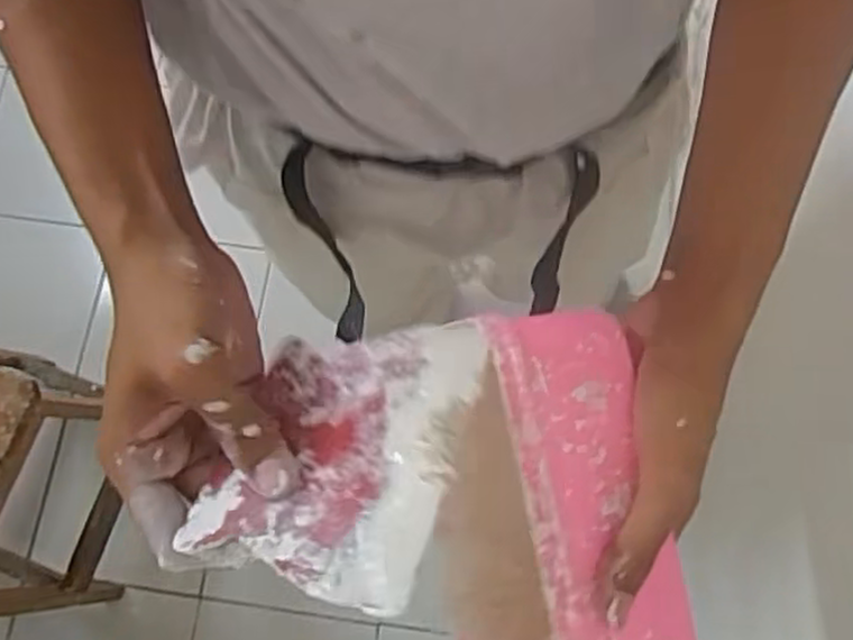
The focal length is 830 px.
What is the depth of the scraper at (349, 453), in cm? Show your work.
Opposite edges: (468, 322), (376, 620)
True size ≈ 12.7 cm
Size in the image = √((468 − 376)² + (620 − 322)²) = 312 px
Depth = focal length × true size / size in the image = 830 × 12.7 / 312 = 33.8 cm
